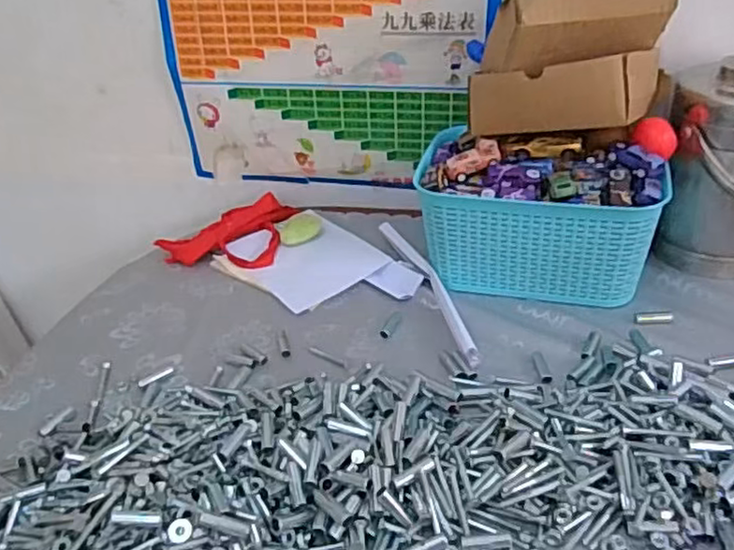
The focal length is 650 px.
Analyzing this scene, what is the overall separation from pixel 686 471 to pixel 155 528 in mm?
431

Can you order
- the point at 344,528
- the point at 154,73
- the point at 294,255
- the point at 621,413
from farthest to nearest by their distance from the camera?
1. the point at 154,73
2. the point at 294,255
3. the point at 621,413
4. the point at 344,528

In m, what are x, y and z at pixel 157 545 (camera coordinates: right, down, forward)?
(-0.161, 0.208, 0.501)

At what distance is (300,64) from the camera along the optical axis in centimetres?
90.8

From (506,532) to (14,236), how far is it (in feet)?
3.662

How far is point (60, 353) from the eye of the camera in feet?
2.514

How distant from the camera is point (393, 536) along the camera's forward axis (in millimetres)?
525

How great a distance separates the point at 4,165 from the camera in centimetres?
116.1

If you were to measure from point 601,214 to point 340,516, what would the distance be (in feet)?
1.341

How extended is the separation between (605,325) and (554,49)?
30.6 centimetres

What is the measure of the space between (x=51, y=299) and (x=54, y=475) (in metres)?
0.819

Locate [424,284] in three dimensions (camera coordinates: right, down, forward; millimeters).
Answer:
(72, 12, 811)

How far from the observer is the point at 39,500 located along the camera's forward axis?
56.5cm

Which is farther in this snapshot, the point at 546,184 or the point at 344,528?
the point at 546,184

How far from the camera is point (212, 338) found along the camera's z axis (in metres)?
0.769

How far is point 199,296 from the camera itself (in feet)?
2.770

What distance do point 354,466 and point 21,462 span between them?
32.3cm

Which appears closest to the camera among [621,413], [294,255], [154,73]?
[621,413]

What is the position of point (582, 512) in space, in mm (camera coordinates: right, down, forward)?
(174, 192, 525)

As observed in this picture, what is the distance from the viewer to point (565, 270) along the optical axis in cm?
74.1

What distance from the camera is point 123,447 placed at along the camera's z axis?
1.923 feet

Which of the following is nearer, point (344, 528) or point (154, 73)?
point (344, 528)

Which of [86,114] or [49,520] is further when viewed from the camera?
[86,114]
